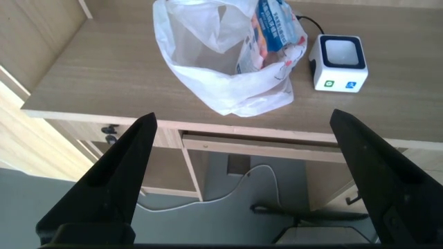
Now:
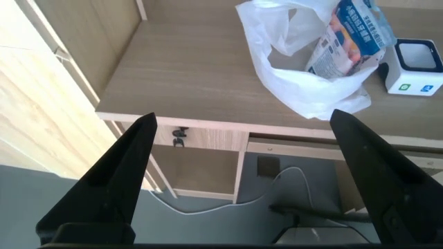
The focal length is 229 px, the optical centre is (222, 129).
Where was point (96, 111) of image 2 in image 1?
[22, 108]
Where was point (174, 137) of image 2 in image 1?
[106, 135]
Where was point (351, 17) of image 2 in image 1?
[265, 13]
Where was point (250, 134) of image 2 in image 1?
[184, 131]
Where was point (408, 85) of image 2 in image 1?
[332, 81]
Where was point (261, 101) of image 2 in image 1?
[186, 98]
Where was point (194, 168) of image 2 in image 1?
[161, 166]
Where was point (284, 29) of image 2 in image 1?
[215, 26]
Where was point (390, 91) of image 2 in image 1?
[316, 88]
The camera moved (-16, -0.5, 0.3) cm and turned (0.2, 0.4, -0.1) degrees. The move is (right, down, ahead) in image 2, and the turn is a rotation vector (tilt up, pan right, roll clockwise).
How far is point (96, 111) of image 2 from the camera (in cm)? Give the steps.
In image 1: (22, 108)
Lens distortion: too large to triangulate
Depth: about 45.9 cm
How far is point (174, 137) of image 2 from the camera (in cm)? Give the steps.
In image 1: (106, 135)
Lens distortion: small
Without the rotation = (106, 135) rotated by (-0.2, -0.4, 0.1) degrees = (104, 136)
Shift in x = 104 - 174 = -70 px
Pixels from centre = 104 - 222 = -118 px
Depth = (focal length * move right - pixels from centre * move ahead) / shift = (229 * (-16) - (-118) * 0.3) / (-70) = (-3664 - (-35.4)) / (-70) = -3628.6 / (-70) = 51.8 cm
